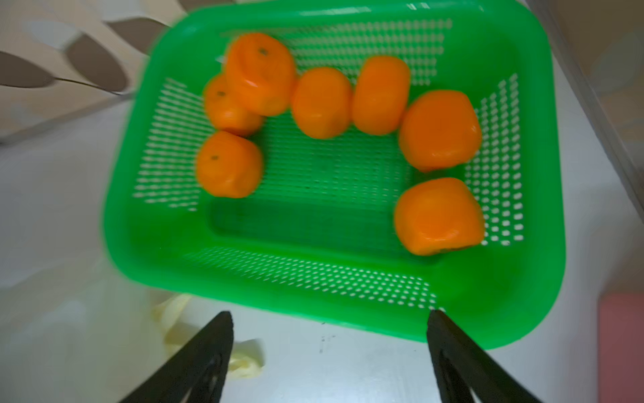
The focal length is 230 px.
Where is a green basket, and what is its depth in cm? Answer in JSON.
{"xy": [330, 272], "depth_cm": 22.5}
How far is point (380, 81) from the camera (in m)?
0.22
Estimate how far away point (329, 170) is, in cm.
28.8
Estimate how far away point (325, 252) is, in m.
0.27
